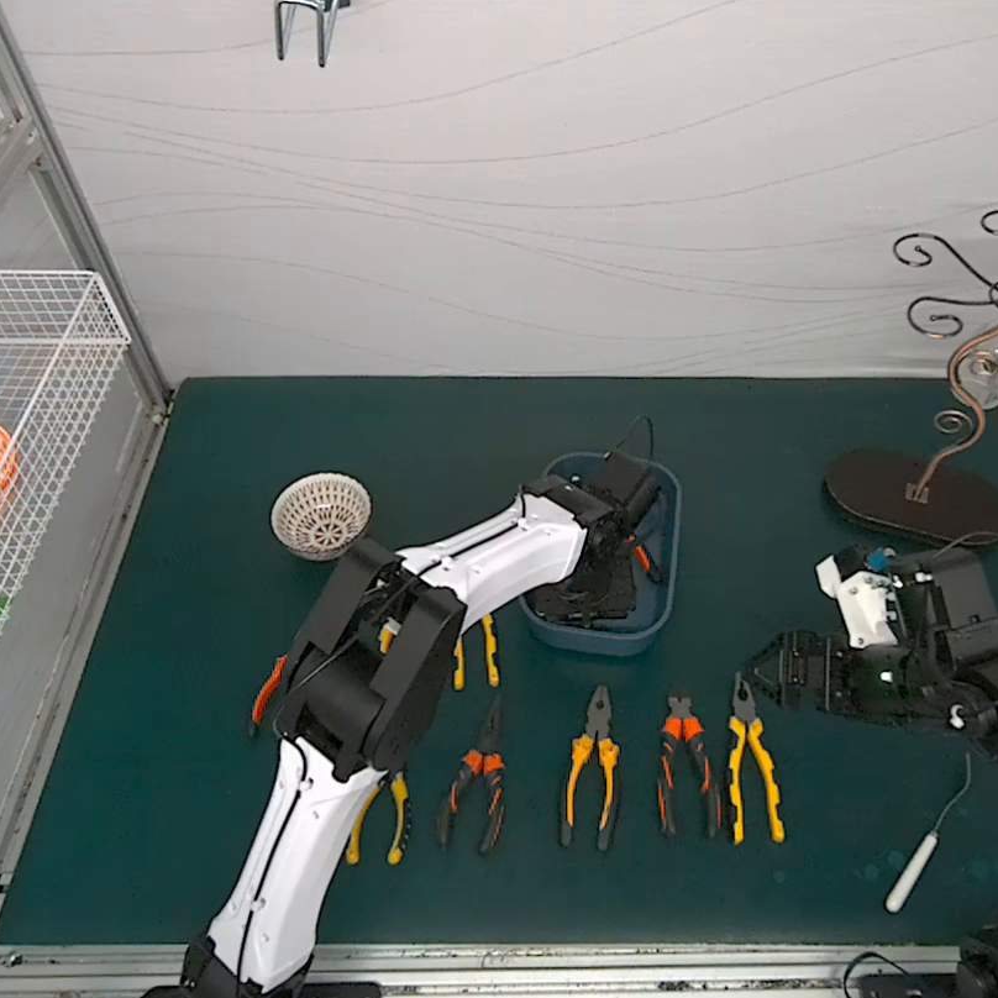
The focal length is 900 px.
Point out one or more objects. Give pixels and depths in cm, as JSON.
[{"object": "orange yellow combination pliers", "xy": [598, 735], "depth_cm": 90.9}, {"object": "small yellow black pliers", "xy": [745, 726], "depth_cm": 91.4}, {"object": "orange black long nose pliers", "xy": [476, 763], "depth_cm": 88.5}, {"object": "orange black cutter pliers", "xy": [682, 728], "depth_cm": 91.2}, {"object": "white handled small tool", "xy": [929, 842], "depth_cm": 84.0}, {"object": "brown metal jewelry stand", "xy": [878, 488], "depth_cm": 111.0}]
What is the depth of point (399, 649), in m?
0.57
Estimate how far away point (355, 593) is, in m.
0.59
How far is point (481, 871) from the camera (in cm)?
83.5
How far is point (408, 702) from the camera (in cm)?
56.6
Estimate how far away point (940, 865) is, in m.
0.83
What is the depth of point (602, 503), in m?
0.77
